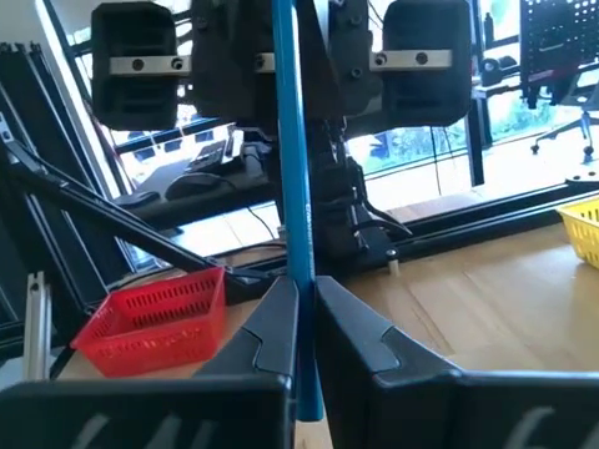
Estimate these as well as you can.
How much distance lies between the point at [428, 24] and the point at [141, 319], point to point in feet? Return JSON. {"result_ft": 1.5}
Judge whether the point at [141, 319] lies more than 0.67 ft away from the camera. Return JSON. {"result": true}
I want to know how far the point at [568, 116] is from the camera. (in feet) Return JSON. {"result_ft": 10.8}
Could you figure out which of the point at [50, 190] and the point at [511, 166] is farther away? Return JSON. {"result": "point at [511, 166]"}
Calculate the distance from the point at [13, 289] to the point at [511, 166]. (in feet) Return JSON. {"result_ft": 11.9}
